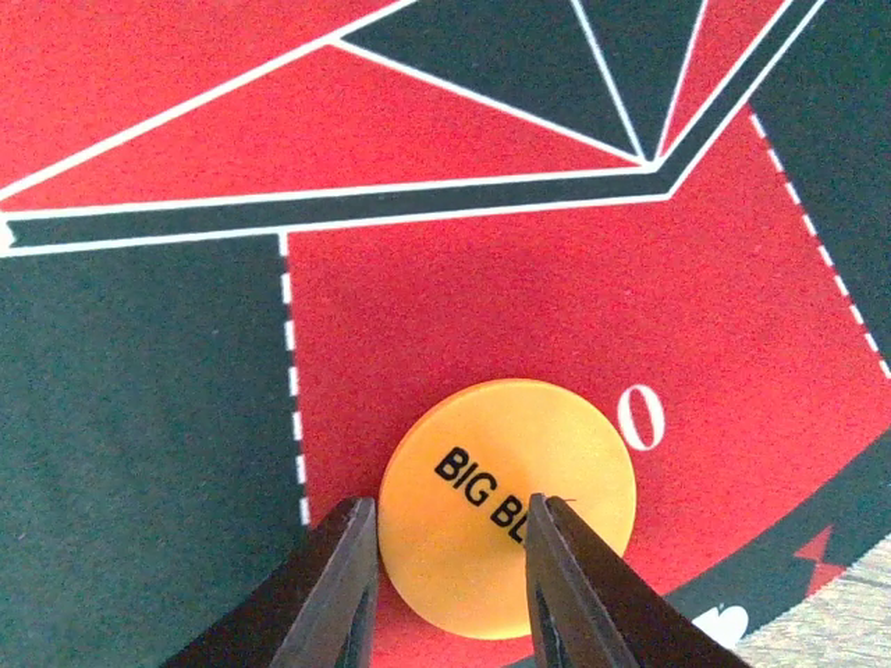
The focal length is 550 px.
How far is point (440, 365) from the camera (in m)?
0.094
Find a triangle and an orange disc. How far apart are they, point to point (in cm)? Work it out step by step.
Triangle: at (521, 54), depth ~ 9.0 cm
Orange disc: at (503, 441), depth ~ 9.4 cm
Gap across the image ~ 6.5 cm
Depth gap = 9.4 - 9.0 = 0.4 cm
Distance = sqrt(gap across the image**2 + depth gap**2) = sqrt(6.5**2 + 0.4**2) = 6.5 cm
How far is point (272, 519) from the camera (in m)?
0.092
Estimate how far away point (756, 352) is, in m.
0.109
